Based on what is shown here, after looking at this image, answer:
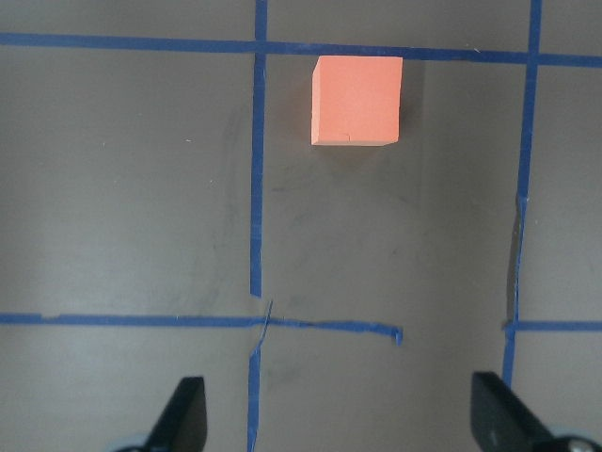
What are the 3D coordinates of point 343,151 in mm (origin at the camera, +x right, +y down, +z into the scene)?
(33, -63, 382)

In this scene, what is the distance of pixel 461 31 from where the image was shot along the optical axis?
0.372m

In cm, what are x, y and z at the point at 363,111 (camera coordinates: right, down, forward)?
(4.2, -8.2, 32.1)

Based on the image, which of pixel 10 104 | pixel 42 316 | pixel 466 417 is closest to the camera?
pixel 10 104

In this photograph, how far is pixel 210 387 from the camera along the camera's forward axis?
40.4 centimetres

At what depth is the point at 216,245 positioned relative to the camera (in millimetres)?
388

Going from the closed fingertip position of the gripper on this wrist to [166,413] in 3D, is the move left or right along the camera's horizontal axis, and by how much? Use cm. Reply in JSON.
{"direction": "left", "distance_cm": 4.9}

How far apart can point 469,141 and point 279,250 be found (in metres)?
0.195

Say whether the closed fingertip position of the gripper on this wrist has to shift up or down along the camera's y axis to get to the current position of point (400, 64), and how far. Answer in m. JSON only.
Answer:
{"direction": "up", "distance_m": 0.176}

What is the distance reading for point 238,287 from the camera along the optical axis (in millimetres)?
394

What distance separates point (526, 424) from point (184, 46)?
0.360m

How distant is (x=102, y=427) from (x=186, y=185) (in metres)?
0.240

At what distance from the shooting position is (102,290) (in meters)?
0.389

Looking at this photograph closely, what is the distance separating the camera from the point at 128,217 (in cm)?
38.2

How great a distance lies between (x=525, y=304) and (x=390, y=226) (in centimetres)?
14.9

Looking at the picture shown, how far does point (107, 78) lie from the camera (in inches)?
14.42

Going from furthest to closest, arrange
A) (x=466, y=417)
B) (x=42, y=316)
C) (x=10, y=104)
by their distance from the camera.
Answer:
1. (x=466, y=417)
2. (x=42, y=316)
3. (x=10, y=104)

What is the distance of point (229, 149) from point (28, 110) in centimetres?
17.1

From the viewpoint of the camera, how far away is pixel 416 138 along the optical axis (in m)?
0.383

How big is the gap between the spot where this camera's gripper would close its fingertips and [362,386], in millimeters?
271

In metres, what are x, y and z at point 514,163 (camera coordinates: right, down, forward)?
(0.186, -0.053, 0.389)

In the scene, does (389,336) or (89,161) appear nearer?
(89,161)

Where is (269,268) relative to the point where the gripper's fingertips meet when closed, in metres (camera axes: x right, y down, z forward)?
(-0.044, -0.019, 0.233)

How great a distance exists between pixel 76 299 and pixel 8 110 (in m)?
0.172

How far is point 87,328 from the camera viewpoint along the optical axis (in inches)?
15.46

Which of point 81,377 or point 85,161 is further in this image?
point 81,377
